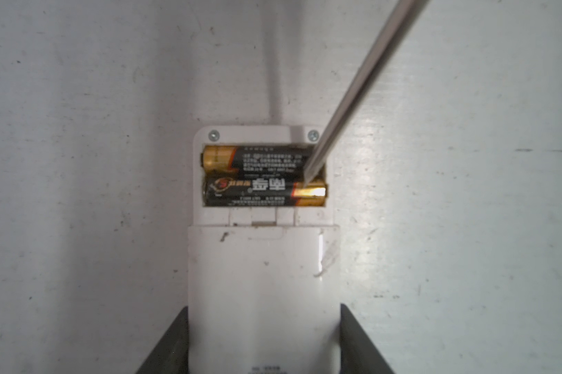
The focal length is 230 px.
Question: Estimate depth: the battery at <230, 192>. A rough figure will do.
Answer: Somewhere near 3 inches.

